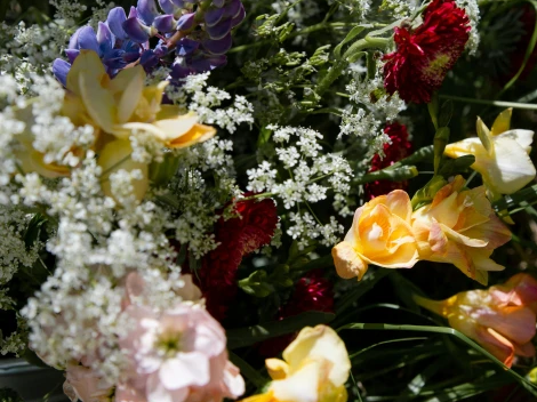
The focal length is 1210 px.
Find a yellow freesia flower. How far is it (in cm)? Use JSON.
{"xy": [115, 120], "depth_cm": 39.0}
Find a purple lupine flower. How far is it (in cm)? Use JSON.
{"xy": [174, 19], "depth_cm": 42.7}
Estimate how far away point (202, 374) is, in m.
0.358
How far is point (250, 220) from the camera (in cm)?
43.2
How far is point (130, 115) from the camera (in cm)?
38.9
